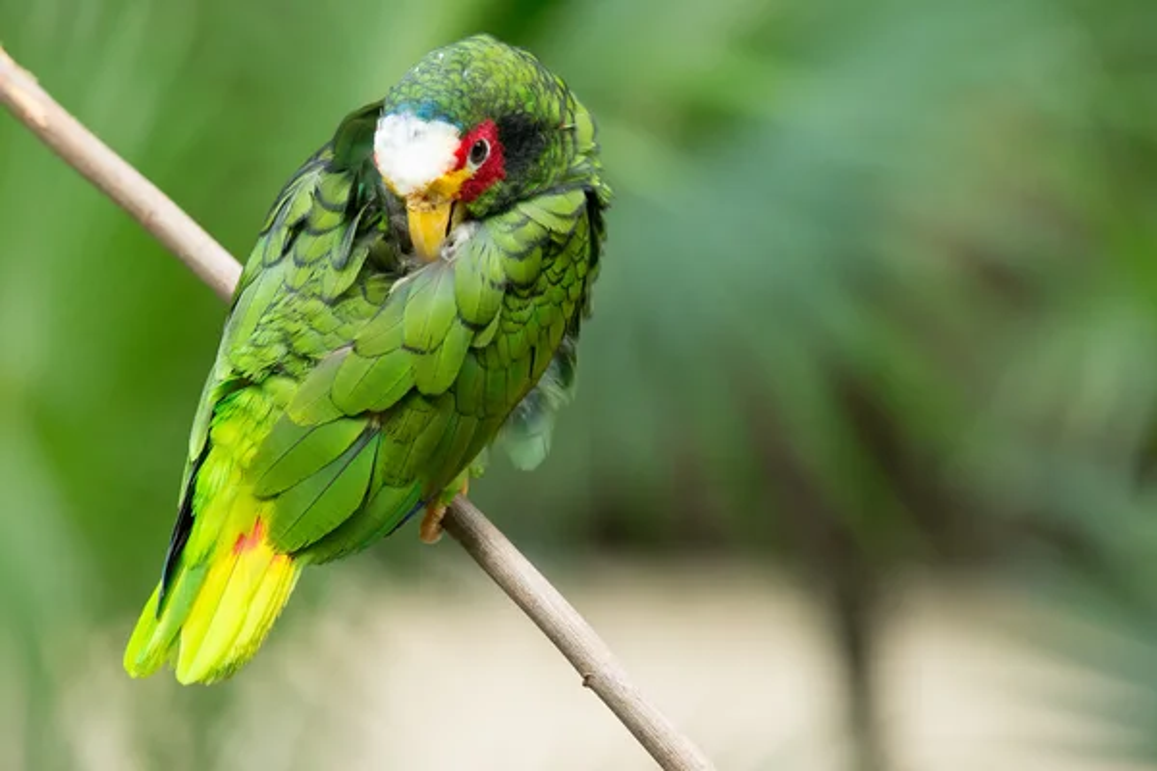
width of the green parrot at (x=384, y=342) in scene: 11.7 centimeters.
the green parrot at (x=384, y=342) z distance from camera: 72.6 centimeters.
